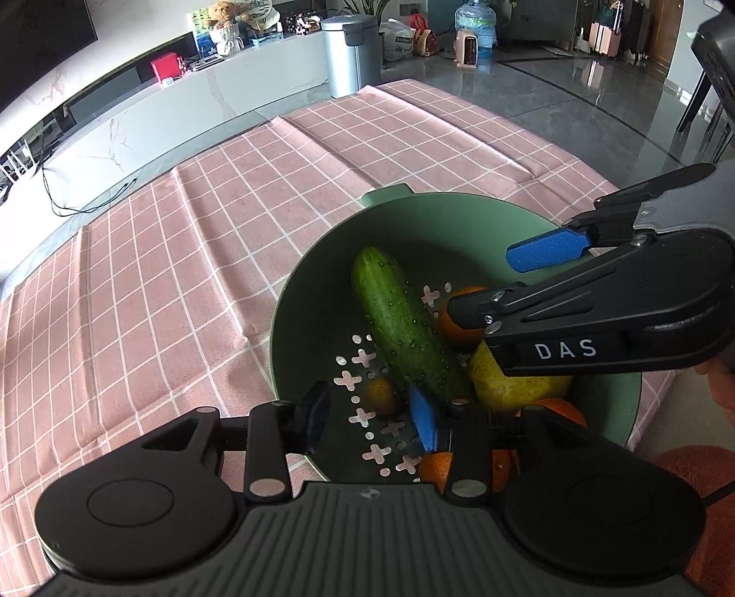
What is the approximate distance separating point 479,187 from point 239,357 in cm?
28.6

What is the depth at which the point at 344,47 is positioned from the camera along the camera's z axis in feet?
3.71

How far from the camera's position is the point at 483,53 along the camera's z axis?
5.478ft

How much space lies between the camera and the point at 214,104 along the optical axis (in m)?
1.26

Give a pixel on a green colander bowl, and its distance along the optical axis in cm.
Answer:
(321,285), 19.8 cm

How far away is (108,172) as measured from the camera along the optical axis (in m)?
1.12

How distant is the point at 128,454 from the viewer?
60mm

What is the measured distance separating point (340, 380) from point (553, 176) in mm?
338

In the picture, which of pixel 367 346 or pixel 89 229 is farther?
pixel 89 229

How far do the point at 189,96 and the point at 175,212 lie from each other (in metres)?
1.28

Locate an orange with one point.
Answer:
(452, 331)

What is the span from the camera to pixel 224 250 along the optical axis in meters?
0.31

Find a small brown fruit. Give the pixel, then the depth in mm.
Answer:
(381, 395), 207 mm

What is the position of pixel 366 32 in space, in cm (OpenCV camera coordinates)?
(-1.1, -114.5, 109.3)

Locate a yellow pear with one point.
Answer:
(510, 381)

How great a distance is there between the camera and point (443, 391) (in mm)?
176

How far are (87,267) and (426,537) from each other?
45.9cm

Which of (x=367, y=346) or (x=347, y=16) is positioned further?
(x=347, y=16)

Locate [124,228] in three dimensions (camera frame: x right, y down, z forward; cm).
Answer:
(-31.4, -10.0, 35.0)

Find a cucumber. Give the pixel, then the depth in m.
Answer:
(404,322), 0.187 m

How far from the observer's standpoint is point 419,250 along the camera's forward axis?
0.773 ft

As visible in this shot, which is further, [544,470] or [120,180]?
[120,180]
